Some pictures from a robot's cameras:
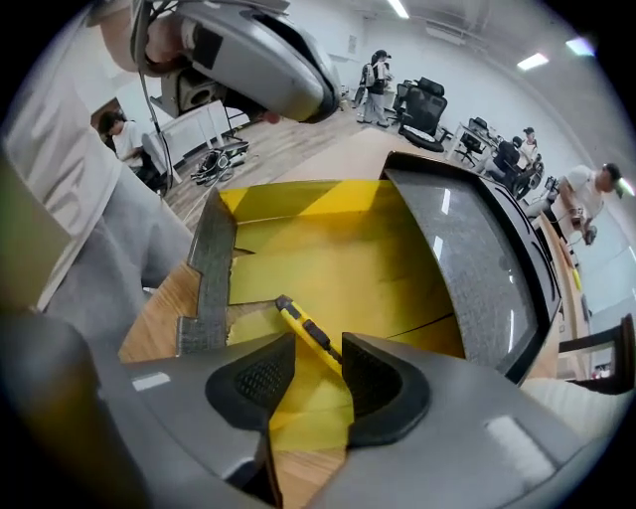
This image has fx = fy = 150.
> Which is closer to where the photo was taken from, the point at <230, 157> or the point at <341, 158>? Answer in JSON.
{"answer": "point at <341, 158>"}
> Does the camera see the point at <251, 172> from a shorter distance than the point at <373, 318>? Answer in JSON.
{"answer": false}
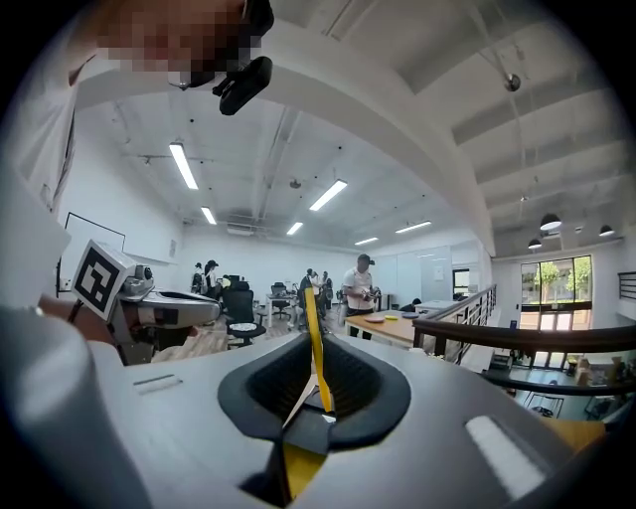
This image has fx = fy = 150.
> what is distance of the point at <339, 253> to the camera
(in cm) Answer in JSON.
{"answer_cm": 660}
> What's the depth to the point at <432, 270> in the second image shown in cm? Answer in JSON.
{"answer_cm": 430}
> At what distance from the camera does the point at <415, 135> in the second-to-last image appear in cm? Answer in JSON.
{"answer_cm": 122}
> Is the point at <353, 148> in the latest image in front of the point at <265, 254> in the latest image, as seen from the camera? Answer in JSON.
{"answer": true}
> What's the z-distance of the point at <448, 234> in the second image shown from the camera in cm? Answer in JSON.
{"answer_cm": 384}
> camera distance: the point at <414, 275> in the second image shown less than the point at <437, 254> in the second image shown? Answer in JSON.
{"answer": false}
